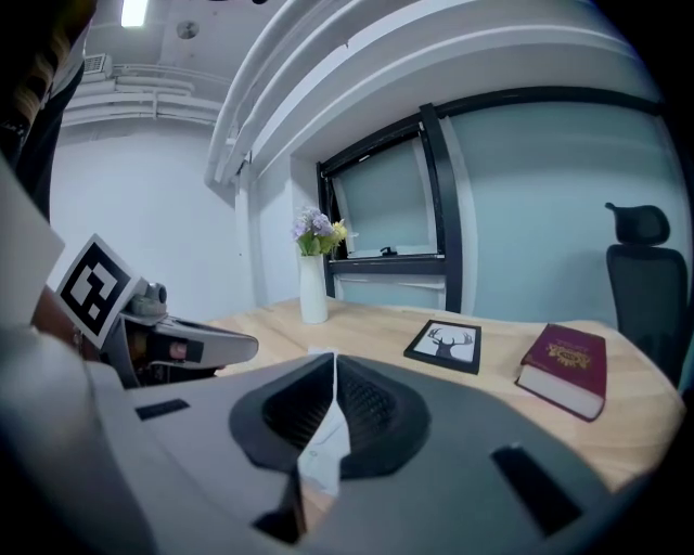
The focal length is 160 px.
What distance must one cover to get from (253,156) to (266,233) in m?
0.79

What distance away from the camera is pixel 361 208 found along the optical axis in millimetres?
1208

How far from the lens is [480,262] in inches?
26.57

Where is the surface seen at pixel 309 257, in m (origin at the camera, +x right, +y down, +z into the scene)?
(-0.099, -0.064, 0.528)

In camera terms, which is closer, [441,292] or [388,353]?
[388,353]

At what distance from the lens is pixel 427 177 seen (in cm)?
83.6

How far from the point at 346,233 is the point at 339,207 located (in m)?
0.90

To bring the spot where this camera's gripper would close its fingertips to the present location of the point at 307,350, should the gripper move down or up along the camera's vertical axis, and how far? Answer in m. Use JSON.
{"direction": "down", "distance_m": 0.132}

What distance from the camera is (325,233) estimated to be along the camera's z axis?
48.6 centimetres

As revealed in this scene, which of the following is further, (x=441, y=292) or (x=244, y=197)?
(x=244, y=197)

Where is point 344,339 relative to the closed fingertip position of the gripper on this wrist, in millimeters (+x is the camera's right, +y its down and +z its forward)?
(19, 118, 320)

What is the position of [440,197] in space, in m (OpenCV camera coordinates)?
(0.489, -0.384, 0.675)

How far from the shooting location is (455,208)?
63.9 cm

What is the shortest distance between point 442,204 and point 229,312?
2134mm

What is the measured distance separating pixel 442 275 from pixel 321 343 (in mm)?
722

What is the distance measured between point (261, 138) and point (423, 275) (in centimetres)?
170.7

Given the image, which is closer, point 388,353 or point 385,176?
point 388,353

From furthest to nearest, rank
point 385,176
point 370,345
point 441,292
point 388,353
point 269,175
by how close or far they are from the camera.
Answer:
point 269,175, point 385,176, point 441,292, point 370,345, point 388,353

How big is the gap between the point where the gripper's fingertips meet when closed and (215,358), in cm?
10.7

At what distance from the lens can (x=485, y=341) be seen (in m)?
0.29

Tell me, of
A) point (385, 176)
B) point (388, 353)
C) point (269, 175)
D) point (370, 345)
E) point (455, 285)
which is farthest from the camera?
point (269, 175)

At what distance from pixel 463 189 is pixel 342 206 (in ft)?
2.95

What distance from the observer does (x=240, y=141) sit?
37.46 inches

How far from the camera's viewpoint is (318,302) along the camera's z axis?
21.64 inches

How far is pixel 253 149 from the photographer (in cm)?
125.6

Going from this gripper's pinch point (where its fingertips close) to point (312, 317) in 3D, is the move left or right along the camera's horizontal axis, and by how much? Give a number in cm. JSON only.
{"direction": "left", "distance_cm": 8.6}

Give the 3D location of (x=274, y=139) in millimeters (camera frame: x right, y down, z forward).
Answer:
(-532, -1130, 1055)
